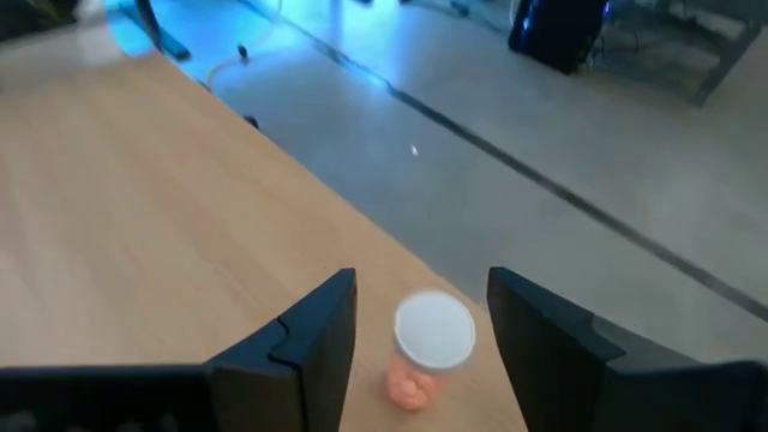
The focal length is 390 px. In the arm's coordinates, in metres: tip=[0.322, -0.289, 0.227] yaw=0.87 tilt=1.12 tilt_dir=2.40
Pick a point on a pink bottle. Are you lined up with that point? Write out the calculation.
Pink bottle: at (433, 318)
Spot straight below the gripper: (419, 318)
Offset right in the image ≈ 0.005 m
Offset up in the image ≈ 0.000 m
Image right, in the arm's axes = (cos(yaw), sin(yaw)) = (cos(0.87), sin(0.87)) = (0.645, 0.764)
Image up, in the arm's axes = (-sin(yaw), cos(yaw)) = (-0.764, 0.645)
Move = offset right · image right + offset up · image up = 0.005 · (0.645, 0.764) + 0.000 · (-0.764, 0.645) = (0.003, 0.004) m
Target = tip + move = (0.322, -0.289) + (0.003, 0.004) = (0.325, -0.285) m
Length of the move = √(0.003² + 0.004²) = 0.005 m
Lined up (within 0.02 m)? 0.005 < 0.02, so yes
